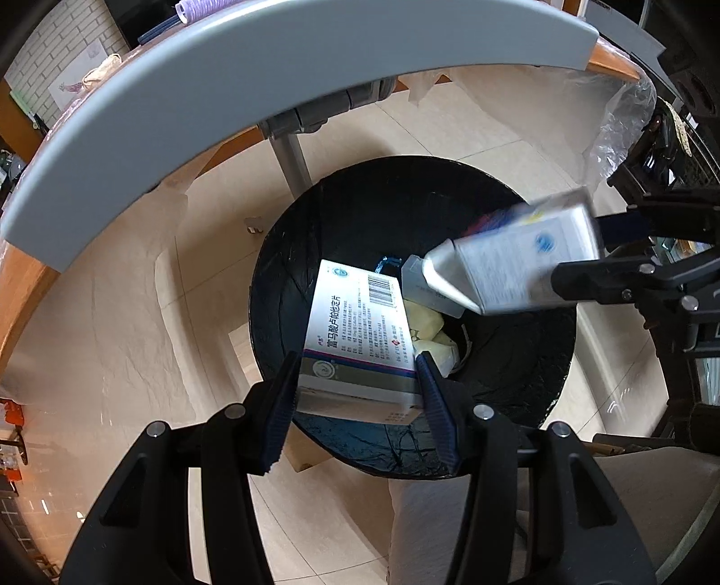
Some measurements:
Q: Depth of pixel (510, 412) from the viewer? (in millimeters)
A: Pixel (510, 412) sits about 168 mm away.
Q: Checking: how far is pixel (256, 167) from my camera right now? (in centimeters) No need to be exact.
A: It's 112 cm away.
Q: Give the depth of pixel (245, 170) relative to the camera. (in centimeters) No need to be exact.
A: The depth is 112 cm.
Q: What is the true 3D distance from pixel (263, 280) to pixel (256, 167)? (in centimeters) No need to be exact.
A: It comes to 117 cm.
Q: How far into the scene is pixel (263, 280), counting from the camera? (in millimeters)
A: I'd estimate 183 mm.
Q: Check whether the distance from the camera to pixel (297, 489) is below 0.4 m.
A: no
